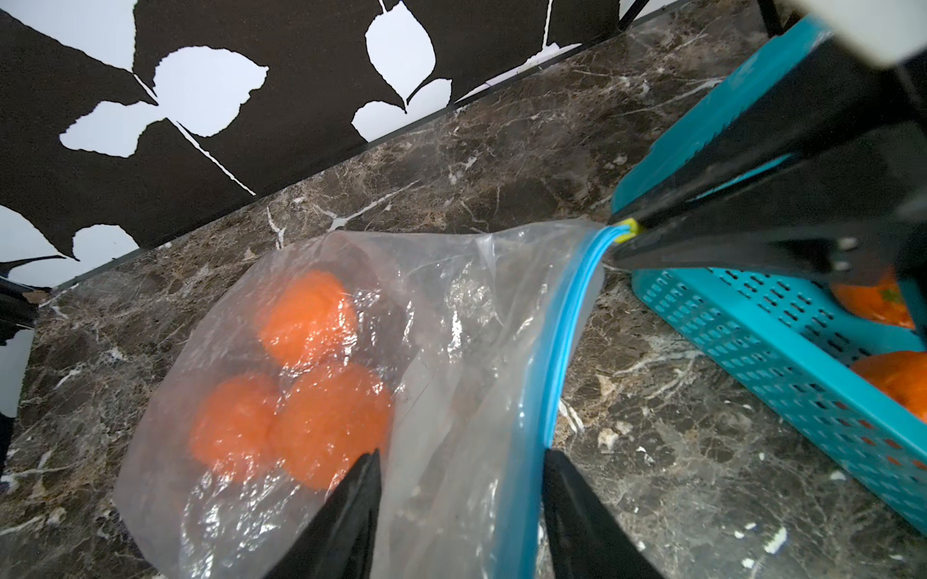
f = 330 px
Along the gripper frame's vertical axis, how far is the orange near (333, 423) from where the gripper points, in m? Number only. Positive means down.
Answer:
0.094
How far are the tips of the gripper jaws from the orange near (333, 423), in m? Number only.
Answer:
0.158
